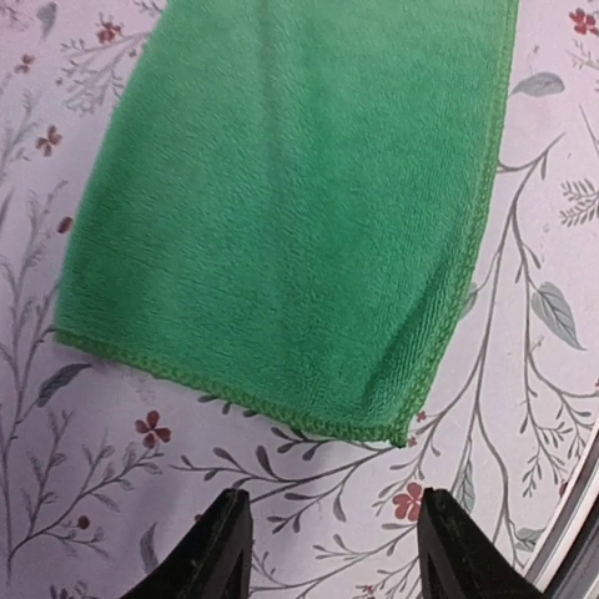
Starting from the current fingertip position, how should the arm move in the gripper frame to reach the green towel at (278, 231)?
2.0 centimetres to the left / 4.3 centimetres up / 8.3 centimetres forward
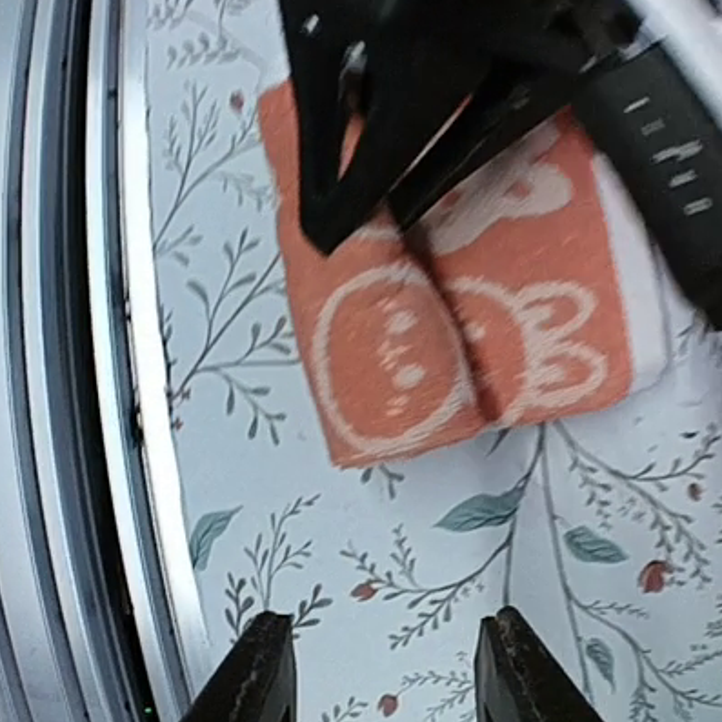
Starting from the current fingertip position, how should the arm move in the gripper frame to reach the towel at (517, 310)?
4.1 centimetres to the right / 1.1 centimetres up / 10.6 centimetres forward
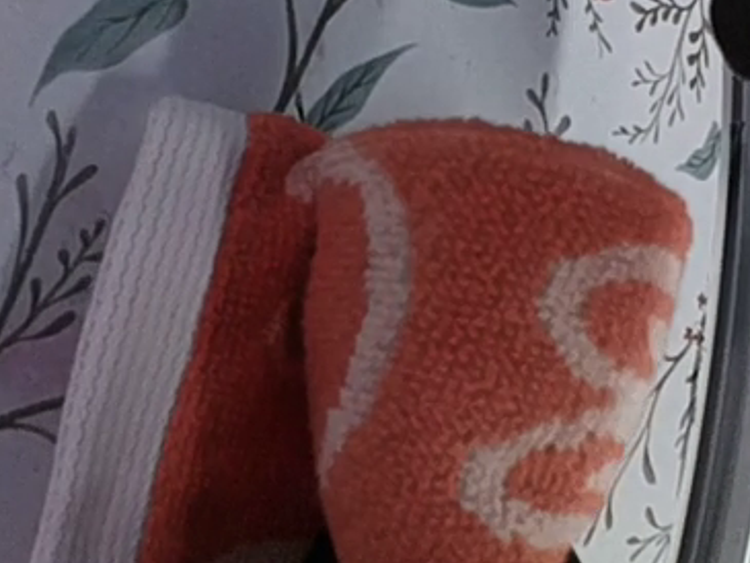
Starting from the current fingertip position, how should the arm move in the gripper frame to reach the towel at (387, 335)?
0.5 centimetres to the left / 4.5 centimetres up / 0.8 centimetres back
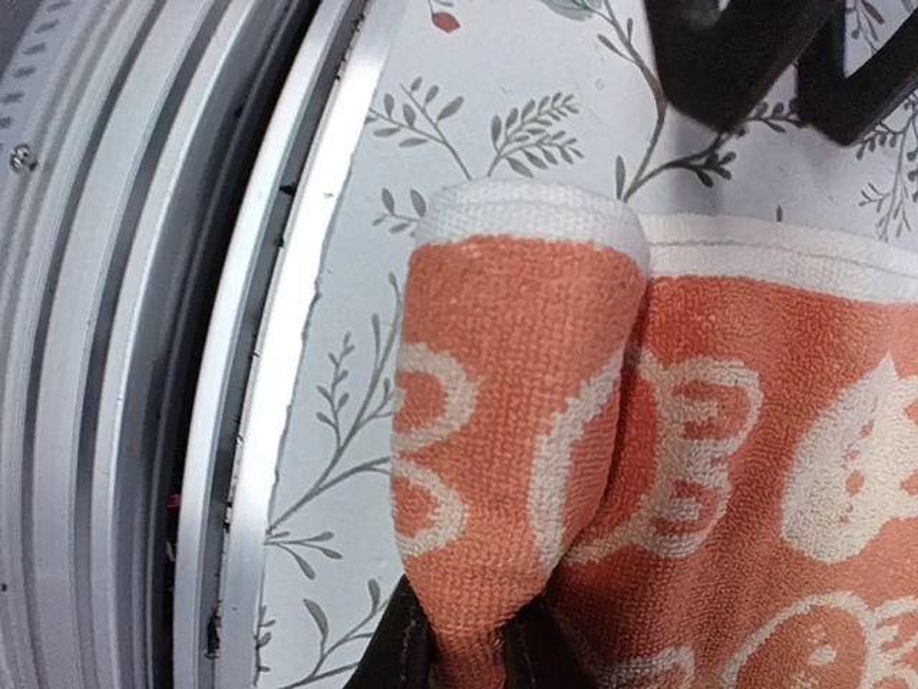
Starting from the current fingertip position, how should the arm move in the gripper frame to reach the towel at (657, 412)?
3.6 centimetres to the right / 3.8 centimetres up / 1.1 centimetres forward
